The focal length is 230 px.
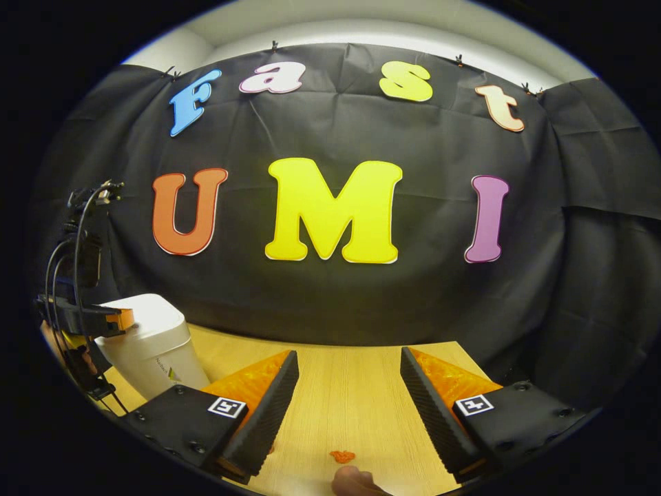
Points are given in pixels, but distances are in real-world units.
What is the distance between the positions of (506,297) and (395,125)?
78.0 cm

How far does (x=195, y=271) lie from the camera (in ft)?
2.064

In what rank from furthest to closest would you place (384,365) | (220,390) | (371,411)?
1. (384,365)
2. (371,411)
3. (220,390)

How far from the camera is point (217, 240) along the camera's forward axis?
24.09 inches

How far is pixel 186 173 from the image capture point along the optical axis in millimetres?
598

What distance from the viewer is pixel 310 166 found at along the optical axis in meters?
0.584

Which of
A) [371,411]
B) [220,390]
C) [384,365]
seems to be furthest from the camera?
[384,365]

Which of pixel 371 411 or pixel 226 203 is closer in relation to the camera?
pixel 371 411

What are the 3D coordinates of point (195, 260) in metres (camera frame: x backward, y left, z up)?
(-0.624, 0.442, -0.042)

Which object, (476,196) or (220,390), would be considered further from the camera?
(476,196)

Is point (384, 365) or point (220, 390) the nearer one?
point (220, 390)

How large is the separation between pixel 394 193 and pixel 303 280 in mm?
377

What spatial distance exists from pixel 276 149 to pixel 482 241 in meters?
0.709

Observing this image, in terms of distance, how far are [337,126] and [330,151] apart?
0.105m

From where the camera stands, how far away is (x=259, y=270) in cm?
61.7

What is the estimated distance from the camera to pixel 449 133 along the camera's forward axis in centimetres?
56.6

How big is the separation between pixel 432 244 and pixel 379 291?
0.717ft

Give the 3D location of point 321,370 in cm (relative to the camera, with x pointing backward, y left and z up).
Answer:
(-54.9, 3.3, -39.7)

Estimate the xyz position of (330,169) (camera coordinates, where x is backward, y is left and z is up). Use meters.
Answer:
(-0.586, 0.002, 0.250)

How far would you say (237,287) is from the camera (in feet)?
2.066

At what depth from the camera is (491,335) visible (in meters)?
0.631

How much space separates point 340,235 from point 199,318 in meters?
0.622

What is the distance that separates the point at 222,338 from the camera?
658 mm
